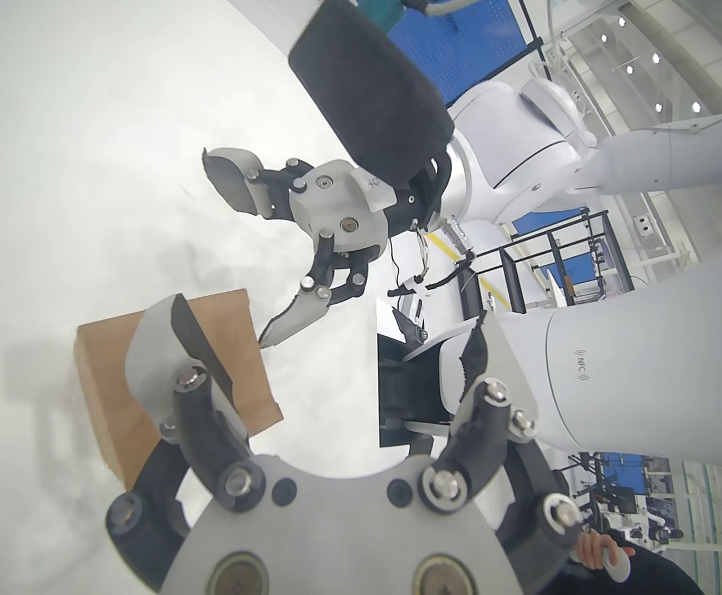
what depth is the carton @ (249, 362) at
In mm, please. The depth is 148 millimetres.
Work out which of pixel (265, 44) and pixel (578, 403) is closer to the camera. Going with pixel (578, 403).
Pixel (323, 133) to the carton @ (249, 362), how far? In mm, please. About 442 millimetres apart.
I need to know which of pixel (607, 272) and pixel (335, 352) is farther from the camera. Pixel (607, 272) is deeper.
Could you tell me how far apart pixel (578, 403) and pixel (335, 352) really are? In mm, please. Somewhere around 319 millimetres.
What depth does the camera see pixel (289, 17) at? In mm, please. It's roughly 1626 millimetres from the lens.
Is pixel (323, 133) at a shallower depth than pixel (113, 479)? no
